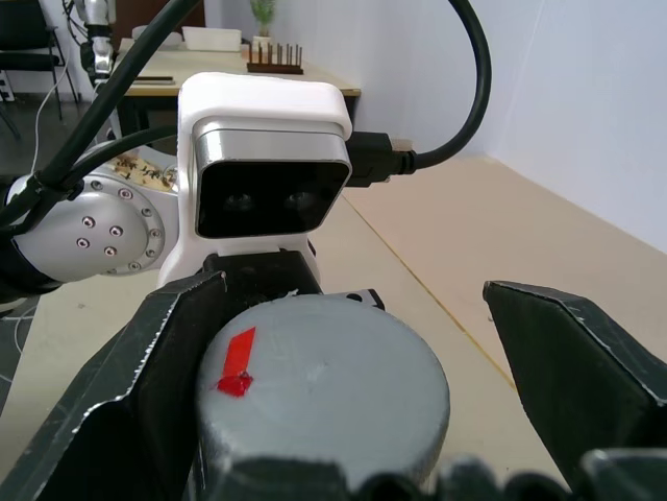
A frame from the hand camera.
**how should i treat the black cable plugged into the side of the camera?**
keep it slack and don't yank on it, so the plug doesn't get strained.

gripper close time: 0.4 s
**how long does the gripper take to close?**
0.4 s

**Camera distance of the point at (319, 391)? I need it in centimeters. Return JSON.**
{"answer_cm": 7.2}

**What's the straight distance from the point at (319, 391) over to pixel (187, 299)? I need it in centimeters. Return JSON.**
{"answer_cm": 2.9}

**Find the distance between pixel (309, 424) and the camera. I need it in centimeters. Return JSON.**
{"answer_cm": 6.6}

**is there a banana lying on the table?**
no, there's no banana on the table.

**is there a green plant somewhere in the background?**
yes, there's a green plant at the back.

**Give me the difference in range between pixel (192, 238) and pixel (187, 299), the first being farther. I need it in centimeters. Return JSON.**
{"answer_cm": 6.5}

